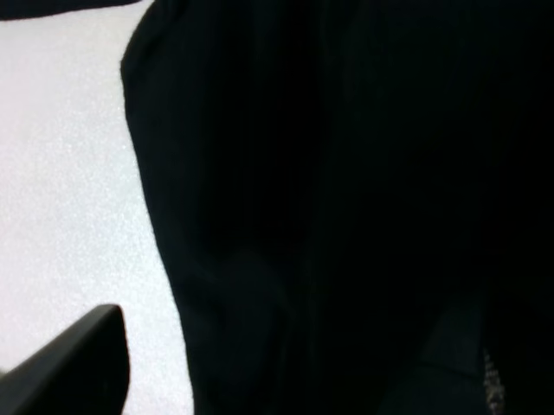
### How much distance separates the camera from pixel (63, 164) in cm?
17.2

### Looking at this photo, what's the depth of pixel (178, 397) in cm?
19.2

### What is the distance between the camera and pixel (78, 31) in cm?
15.6

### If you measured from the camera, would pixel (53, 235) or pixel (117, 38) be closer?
pixel (117, 38)

